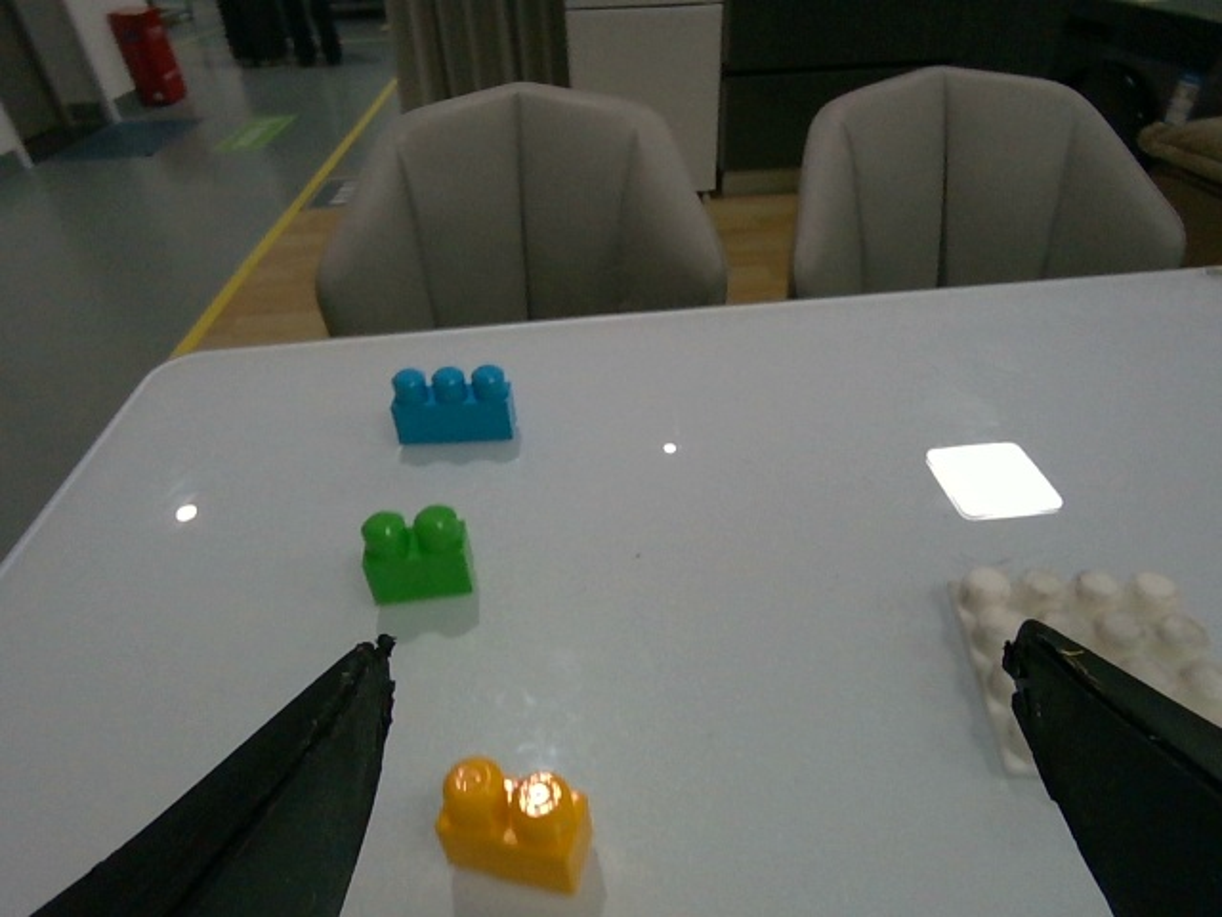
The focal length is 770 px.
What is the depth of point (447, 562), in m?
0.477
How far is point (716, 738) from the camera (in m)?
0.410
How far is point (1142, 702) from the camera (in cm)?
8.1
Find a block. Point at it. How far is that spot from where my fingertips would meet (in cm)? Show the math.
Where the fingertips would meet: pixel (678, 630), depth ≈ 10.2 cm
Block: pixel (524, 831), depth ≈ 32.3 cm
Forward = object depth - fingertip depth = 32.3 - 10.2 = 22.1 cm
Right of the fingertips ≈ -4.6 cm
Down from the fingertips ≈ 13.3 cm
Straight-line distance = sqrt(forward^2 + right^2 + down^2) = sqrt(22.1^2 + (-4.6)^2 + 13.3^2) = 26.2 cm
